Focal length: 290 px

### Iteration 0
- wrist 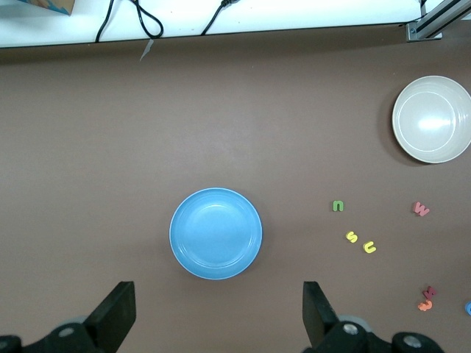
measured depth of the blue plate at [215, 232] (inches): 25

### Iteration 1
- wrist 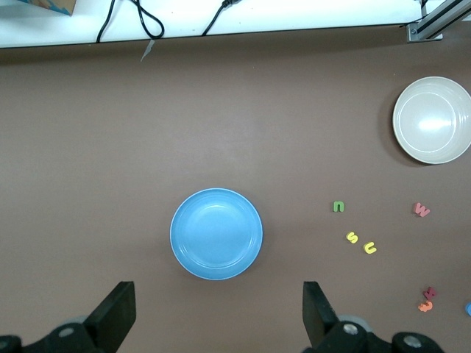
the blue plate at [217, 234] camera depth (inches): 25
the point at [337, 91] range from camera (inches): 26

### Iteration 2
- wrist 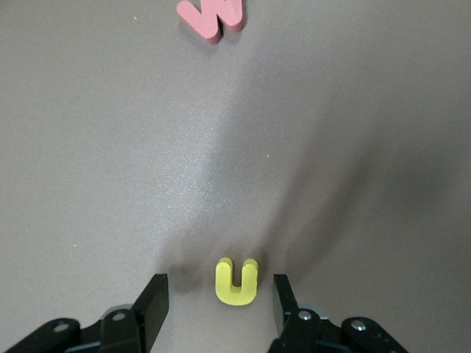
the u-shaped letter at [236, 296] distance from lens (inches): 6
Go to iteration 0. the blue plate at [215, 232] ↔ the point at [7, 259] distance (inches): 18

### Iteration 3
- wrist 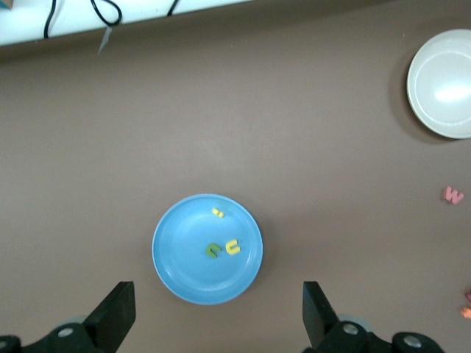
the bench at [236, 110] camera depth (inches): 21
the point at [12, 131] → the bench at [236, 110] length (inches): 17
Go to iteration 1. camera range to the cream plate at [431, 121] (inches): 26
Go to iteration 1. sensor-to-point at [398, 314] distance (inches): 26
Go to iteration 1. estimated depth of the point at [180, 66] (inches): 25
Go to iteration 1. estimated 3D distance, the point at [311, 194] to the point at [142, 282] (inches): 17
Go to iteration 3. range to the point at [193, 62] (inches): 21
